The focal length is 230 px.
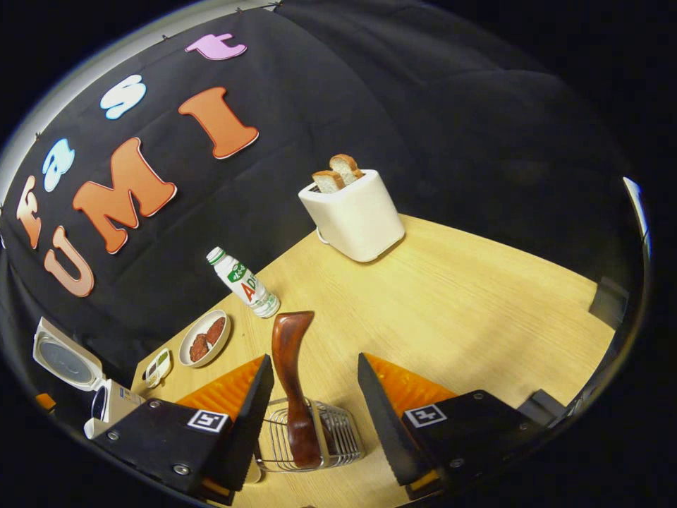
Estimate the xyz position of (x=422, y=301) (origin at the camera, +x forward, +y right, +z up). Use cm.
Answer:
(30.4, 12.0, -7.5)

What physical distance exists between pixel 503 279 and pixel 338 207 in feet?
0.894

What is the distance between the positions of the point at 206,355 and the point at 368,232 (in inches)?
18.35

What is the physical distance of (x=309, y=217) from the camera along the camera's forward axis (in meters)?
0.772

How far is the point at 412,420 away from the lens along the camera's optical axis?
6.5cm

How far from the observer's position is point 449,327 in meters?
0.247

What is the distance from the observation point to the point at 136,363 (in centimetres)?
65.7

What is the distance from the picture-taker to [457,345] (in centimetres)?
22.1

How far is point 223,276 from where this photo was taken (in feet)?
1.290

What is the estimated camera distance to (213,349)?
0.428 meters

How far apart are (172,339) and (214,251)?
61.0 centimetres

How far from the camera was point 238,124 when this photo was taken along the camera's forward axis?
1.810 ft

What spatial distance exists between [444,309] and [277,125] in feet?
2.375

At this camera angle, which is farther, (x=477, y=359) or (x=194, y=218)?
(x=194, y=218)

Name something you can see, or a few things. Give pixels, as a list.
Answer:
- wooden spoon [292, 382]
- chopstick holder [336, 437]

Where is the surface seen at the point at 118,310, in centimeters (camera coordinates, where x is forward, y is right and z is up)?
(57.5, -89.0, -26.4)

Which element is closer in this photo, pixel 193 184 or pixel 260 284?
pixel 260 284

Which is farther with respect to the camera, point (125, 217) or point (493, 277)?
point (125, 217)
